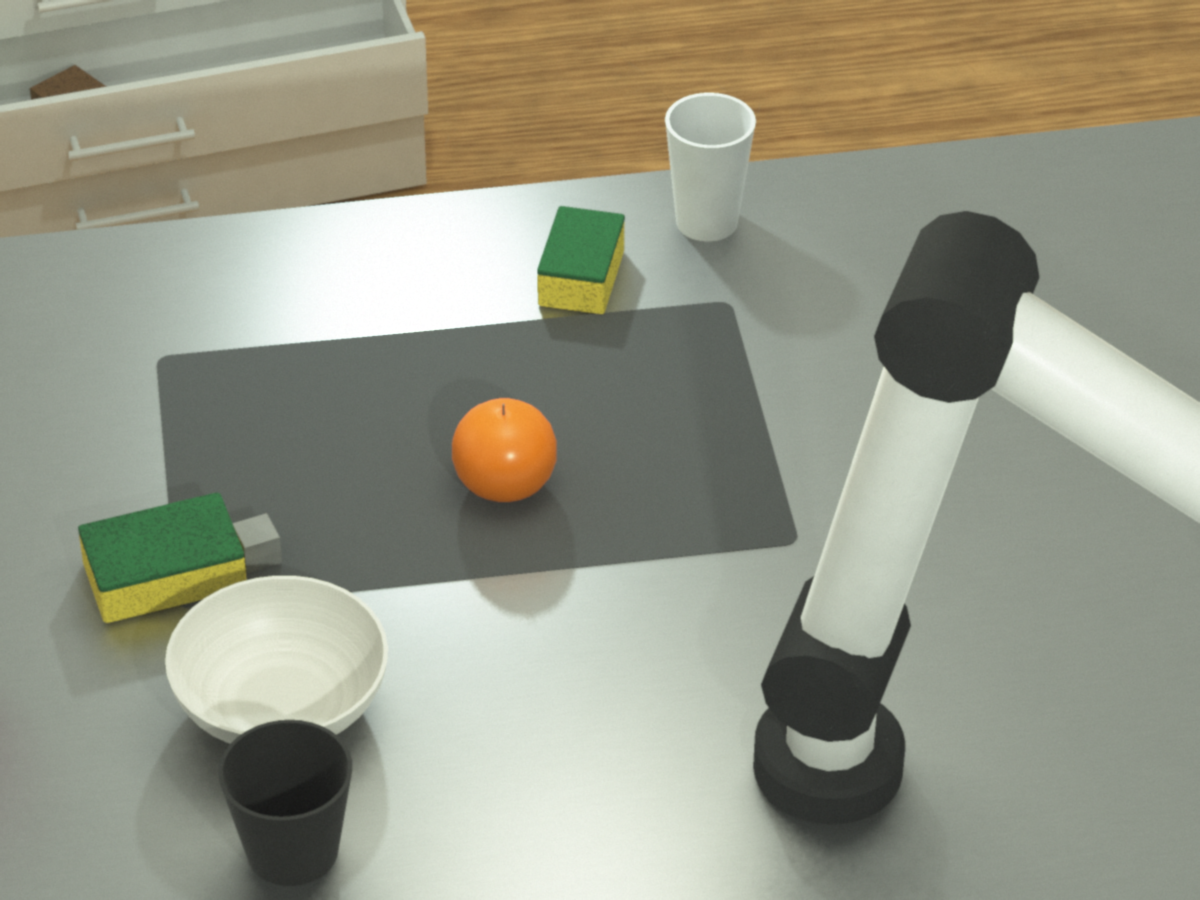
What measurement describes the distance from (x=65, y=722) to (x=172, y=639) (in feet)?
0.325

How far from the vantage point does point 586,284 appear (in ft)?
8.785

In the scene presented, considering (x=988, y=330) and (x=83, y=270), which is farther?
(x=83, y=270)

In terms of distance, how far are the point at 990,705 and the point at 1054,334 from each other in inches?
18.17

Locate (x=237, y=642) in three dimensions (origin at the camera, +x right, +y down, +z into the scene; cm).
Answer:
(-26.4, 14.0, 240.5)

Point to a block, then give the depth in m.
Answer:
[259,542], 2.462 m

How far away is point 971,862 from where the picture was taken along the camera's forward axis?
89.59 inches

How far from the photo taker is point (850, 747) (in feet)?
7.470

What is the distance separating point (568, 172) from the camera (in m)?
3.910

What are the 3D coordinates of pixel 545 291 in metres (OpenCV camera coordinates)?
(-0.044, -0.129, 2.692)

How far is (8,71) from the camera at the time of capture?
148.50 inches

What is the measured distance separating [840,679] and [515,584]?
13.85 inches

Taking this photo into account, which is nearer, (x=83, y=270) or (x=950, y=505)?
(x=950, y=505)

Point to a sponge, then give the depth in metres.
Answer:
(161, 556), 2.436 metres

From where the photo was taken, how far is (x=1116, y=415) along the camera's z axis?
6.573 ft

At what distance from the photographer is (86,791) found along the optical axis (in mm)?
2319

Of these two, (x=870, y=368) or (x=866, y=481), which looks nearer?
(x=866, y=481)

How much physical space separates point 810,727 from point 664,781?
0.135m

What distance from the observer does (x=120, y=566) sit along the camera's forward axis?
7.965 ft
